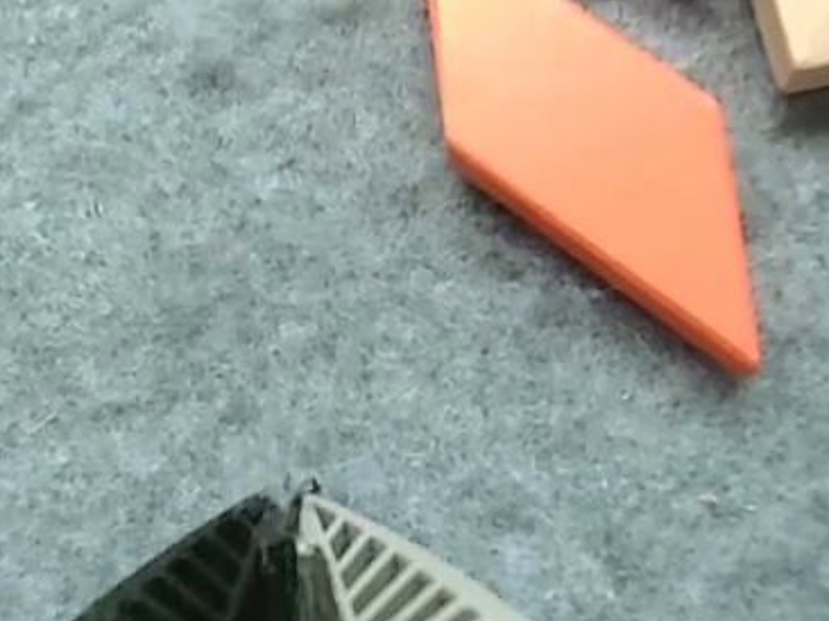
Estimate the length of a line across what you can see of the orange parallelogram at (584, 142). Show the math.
Actual span: about 2.7 cm
Endpoints: (527, 222), (651, 52)
Span in the image = sqrt((651 - 527)^2 + (222 - 52)^2) = 210 px
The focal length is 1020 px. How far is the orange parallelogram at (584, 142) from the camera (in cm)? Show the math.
Depth = focal length * actual span / span in the image = 1020 * 2.7 / 210 = 13.1 cm
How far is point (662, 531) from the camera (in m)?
0.133
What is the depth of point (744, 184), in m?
0.136
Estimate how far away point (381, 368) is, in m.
0.141
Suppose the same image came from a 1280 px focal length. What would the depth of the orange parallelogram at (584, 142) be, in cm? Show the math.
Depth = focal length * actual span / span in the image = 1280 * 2.7 / 210 = 16.5 cm
